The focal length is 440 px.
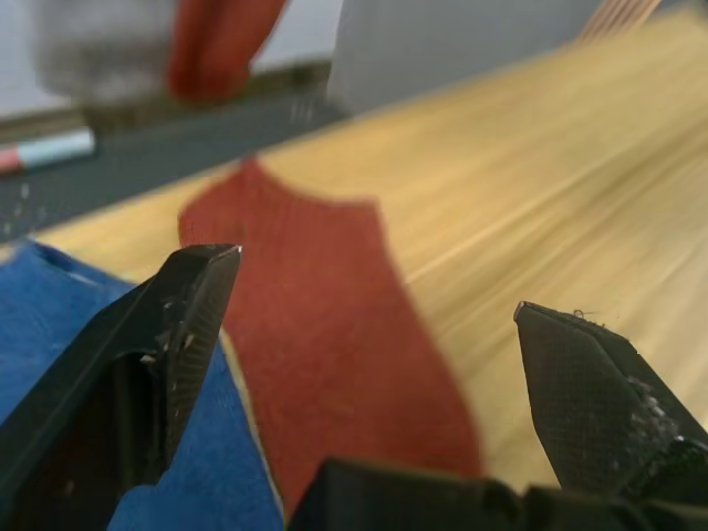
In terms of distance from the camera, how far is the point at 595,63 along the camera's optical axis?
35.2cm

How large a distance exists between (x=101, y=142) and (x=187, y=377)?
1071mm

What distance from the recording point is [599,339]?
0.079 m

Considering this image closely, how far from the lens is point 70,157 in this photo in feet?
2.953

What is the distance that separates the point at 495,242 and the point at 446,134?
91mm

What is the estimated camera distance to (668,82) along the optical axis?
34.0 cm

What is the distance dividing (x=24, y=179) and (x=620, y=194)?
1.054 meters

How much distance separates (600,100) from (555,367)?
0.311 m

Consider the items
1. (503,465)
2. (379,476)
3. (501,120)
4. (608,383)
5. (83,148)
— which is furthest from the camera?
(83,148)

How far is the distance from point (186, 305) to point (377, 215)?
171 mm

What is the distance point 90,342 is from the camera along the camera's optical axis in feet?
0.207

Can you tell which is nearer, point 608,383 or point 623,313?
point 608,383

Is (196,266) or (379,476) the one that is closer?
(379,476)

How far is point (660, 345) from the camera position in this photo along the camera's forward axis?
0.206 m

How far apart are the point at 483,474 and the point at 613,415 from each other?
0.363 ft

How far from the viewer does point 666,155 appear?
289 mm

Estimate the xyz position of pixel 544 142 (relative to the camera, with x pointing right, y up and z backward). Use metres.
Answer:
(0.128, 0.083, -0.289)

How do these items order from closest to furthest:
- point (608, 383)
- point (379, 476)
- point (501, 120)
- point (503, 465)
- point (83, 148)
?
point (379, 476) < point (608, 383) < point (503, 465) < point (501, 120) < point (83, 148)

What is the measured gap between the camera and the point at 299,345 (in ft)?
0.609

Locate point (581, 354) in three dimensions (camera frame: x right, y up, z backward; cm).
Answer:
(4.3, -1.7, -8.1)

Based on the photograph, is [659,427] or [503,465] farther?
[503,465]

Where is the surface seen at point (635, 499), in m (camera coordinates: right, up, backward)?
(0.041, -0.034, -0.063)

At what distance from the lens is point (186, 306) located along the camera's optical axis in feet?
0.229
